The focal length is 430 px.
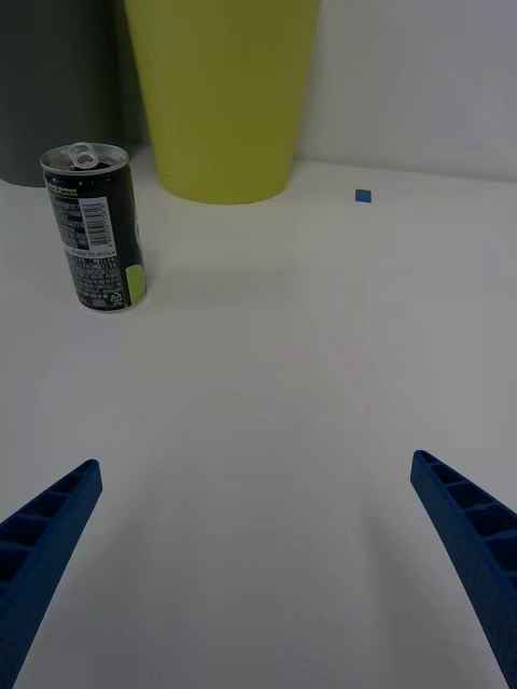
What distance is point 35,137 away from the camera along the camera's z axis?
43.8 cm

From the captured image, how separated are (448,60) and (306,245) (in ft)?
1.01

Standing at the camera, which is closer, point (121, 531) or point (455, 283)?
point (121, 531)

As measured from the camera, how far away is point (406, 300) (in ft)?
1.12

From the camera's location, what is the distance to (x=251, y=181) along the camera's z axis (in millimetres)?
454

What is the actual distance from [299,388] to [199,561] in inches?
4.62

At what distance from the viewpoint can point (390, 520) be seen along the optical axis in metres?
0.20

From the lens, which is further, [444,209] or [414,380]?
[444,209]

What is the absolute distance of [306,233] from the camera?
0.42 metres

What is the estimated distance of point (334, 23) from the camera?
0.47m

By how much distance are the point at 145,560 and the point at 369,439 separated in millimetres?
130

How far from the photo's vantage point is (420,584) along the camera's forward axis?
0.589 ft

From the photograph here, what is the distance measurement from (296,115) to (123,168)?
0.27 meters

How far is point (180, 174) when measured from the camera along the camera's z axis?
453mm

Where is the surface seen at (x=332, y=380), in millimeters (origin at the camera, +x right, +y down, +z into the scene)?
(49, 21, 269)

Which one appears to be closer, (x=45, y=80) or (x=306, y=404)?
(x=306, y=404)

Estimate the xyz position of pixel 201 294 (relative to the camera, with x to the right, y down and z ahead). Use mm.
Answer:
(-41, -42, 334)

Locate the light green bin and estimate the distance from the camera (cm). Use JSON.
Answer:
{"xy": [221, 98], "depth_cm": 38.8}

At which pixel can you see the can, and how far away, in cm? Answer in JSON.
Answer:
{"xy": [96, 231], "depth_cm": 26.5}
